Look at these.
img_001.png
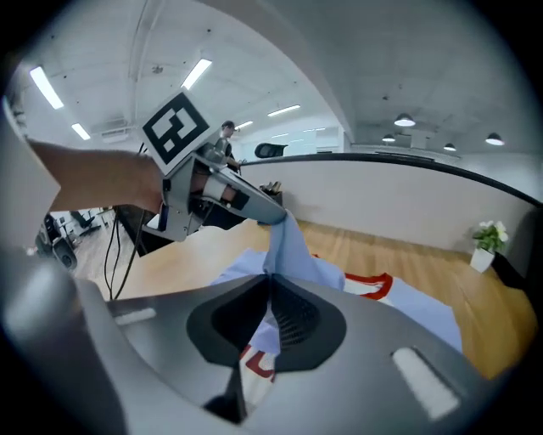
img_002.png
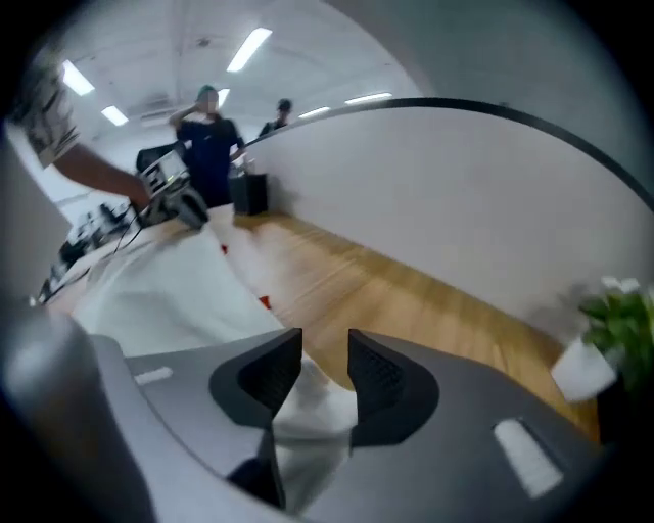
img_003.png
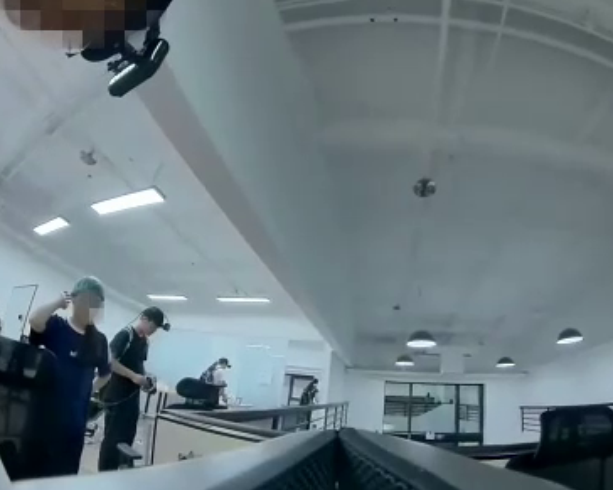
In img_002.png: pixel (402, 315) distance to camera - 15.2 cm
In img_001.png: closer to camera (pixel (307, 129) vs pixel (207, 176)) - pixel (207, 176)
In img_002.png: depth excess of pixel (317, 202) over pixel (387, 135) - 15.8 cm
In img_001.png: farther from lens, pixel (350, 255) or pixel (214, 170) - pixel (350, 255)
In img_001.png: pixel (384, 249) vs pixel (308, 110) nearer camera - pixel (384, 249)
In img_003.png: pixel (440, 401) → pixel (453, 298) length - 314.2 cm
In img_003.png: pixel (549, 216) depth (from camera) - 264.4 cm
